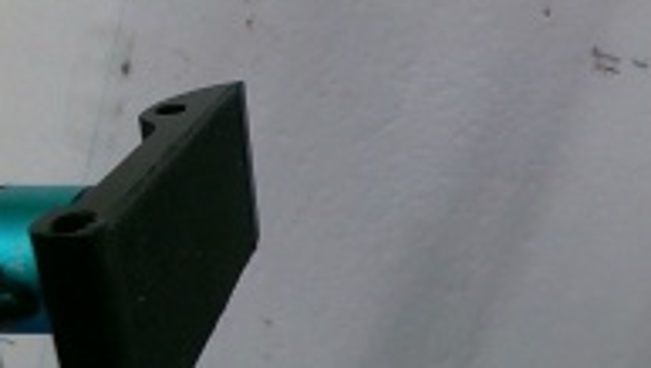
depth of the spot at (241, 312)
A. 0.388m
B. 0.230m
B.

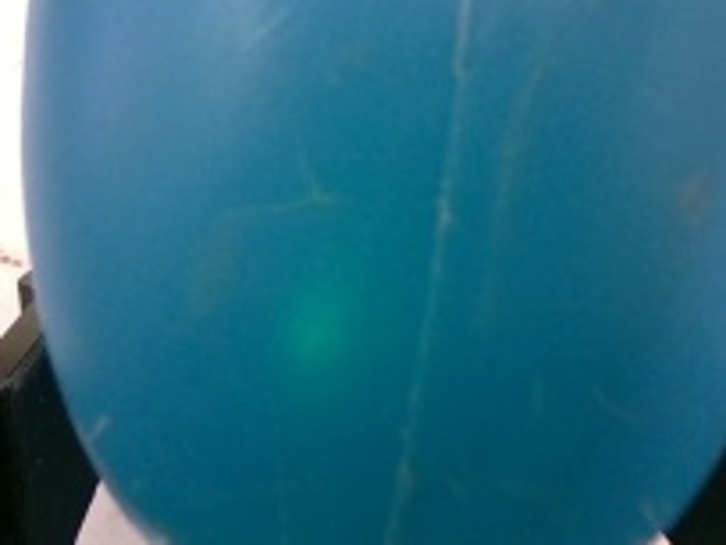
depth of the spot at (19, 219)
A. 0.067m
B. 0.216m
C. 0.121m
B.

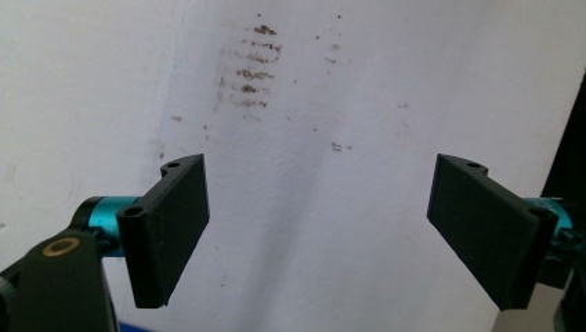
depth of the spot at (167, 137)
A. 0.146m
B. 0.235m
B.

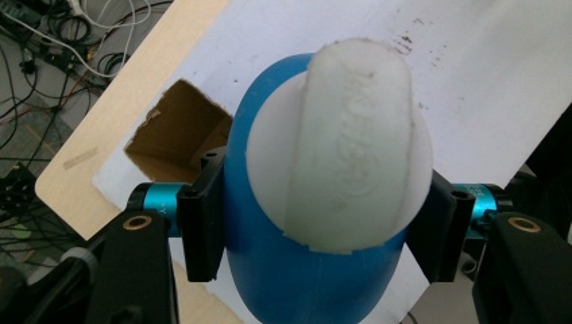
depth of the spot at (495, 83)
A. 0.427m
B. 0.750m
A.

